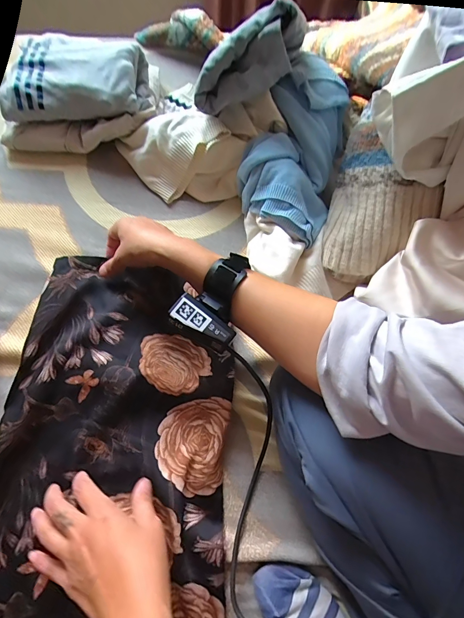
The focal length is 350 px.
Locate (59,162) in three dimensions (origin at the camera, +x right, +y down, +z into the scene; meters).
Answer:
(-0.272, -0.233, 0.559)

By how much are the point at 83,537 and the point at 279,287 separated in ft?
0.93

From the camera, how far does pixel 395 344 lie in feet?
0.89

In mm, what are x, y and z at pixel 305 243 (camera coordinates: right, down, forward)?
(97, -87, 461)

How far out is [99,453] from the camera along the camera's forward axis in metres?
0.40

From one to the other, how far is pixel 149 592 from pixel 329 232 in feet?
1.40

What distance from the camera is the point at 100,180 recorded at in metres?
0.56

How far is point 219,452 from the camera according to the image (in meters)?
0.40

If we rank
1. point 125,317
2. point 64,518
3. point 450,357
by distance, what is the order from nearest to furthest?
point 450,357, point 64,518, point 125,317

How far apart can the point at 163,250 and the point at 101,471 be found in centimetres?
25.3

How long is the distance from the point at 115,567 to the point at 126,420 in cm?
15.2

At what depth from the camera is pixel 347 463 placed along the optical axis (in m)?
0.32

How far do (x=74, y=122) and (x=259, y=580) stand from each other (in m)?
0.66

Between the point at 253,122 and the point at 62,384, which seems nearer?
the point at 62,384

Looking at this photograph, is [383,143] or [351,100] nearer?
[383,143]

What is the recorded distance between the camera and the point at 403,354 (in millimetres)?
264

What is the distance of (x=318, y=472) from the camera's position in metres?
0.33

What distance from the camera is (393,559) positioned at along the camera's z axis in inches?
12.39

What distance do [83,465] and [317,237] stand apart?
0.40 meters

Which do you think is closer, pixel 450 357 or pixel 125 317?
pixel 450 357

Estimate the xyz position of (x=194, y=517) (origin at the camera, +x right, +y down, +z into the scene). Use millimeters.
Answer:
(-40, 224, 382)

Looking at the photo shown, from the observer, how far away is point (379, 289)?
41.7cm

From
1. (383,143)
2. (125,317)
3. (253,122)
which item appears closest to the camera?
(383,143)
